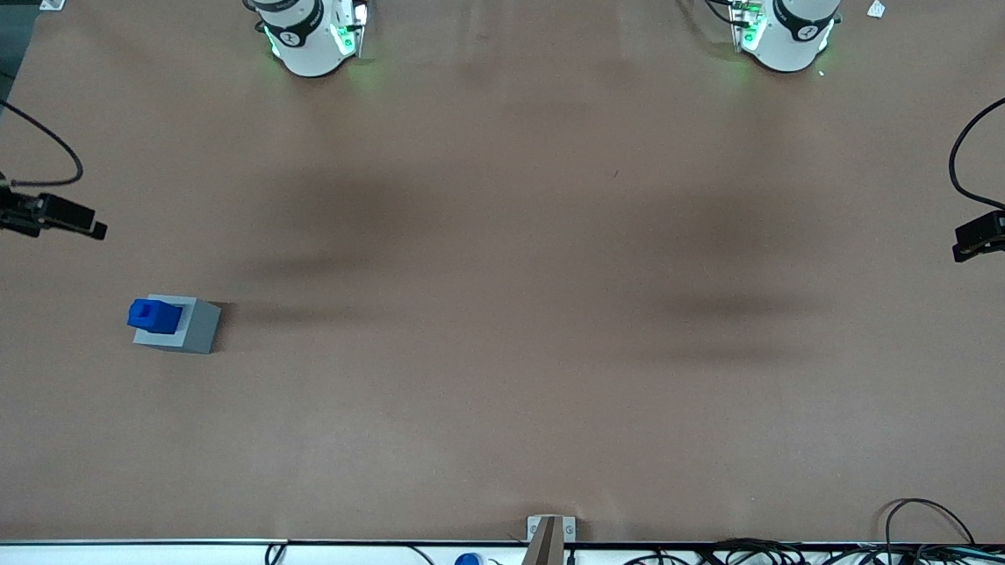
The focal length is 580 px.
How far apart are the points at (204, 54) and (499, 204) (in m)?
0.785
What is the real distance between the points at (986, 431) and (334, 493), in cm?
112.8
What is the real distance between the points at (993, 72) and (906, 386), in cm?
75.8
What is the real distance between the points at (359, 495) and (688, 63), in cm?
108.9
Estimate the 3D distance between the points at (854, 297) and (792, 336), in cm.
14.7
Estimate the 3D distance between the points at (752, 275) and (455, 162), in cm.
63.9
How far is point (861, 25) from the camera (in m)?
1.316
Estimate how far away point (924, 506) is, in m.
0.963
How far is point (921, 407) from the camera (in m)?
1.017
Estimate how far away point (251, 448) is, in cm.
101.8
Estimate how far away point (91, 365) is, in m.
1.074
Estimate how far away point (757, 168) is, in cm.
119.3
